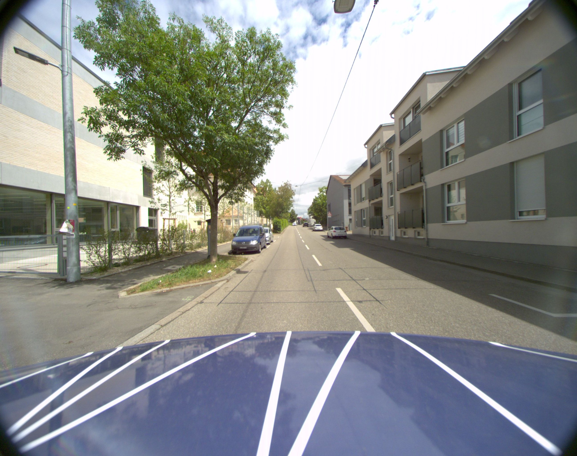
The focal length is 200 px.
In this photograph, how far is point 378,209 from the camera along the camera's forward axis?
79.2ft

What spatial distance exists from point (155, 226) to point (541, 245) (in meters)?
24.6

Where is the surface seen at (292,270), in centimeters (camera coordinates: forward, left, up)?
(788, -12, -157)

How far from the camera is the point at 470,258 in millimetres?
8832

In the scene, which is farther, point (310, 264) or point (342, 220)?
point (342, 220)

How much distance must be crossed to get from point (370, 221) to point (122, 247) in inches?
771

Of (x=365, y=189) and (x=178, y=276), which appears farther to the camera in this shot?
(x=365, y=189)

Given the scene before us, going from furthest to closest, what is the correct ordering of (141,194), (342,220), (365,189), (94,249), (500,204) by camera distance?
(342,220), (365,189), (141,194), (500,204), (94,249)

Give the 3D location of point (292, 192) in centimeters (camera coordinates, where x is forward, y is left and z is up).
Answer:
(3933, -61, 726)

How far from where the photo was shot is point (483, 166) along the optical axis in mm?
8441

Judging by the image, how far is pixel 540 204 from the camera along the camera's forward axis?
22.0 feet

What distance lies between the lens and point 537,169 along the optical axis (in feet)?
22.3

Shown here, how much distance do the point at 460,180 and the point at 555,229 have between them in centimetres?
417

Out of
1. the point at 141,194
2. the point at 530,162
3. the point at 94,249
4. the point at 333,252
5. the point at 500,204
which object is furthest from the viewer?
the point at 141,194

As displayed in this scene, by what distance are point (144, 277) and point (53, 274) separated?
11.3 feet

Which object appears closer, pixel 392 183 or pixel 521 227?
pixel 521 227

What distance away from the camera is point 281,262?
9.68 metres

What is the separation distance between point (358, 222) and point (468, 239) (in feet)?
51.5

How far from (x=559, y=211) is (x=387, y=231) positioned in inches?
439

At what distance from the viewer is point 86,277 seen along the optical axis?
21.2ft

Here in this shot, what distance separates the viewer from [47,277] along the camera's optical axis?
6.46 m

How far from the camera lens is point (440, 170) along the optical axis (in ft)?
35.9

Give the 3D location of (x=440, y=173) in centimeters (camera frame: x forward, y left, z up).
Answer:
(1091, -812, 303)
